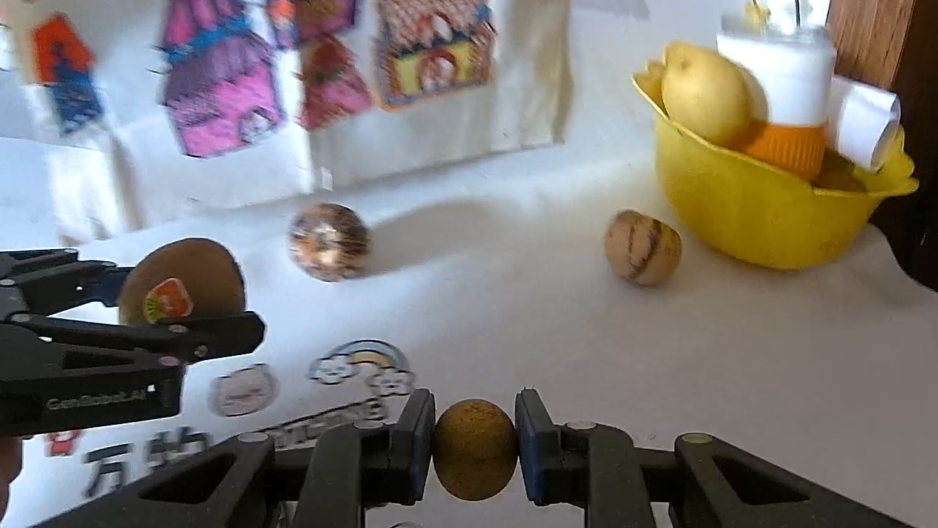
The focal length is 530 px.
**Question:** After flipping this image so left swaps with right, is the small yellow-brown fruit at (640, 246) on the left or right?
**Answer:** left

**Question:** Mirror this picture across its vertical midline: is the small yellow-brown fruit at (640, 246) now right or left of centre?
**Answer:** left

